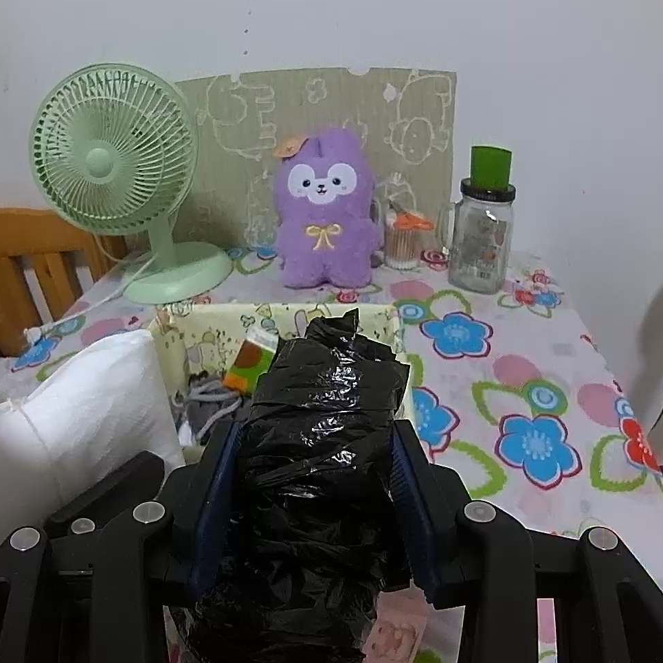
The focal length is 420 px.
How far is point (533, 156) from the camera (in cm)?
54.6
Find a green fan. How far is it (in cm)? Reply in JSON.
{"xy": [111, 137], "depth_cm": 39.3}
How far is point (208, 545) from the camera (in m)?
0.074
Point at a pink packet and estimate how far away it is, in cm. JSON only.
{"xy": [394, 639], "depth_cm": 19.4}
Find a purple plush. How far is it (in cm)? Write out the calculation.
Pixel: (329, 236)
Opposite edges: (278, 211), (370, 206)
Apparent size = √((370 − 278)² + (211 − 206)²) = 92 px
Actual size ≈ 12.3 cm
Distance from the camera = focal length × actual size / apparent size = 420 × 12.3 / 92 = 56.2 cm
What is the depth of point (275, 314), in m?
0.338
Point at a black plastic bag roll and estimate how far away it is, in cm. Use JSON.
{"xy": [275, 636], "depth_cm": 7.5}
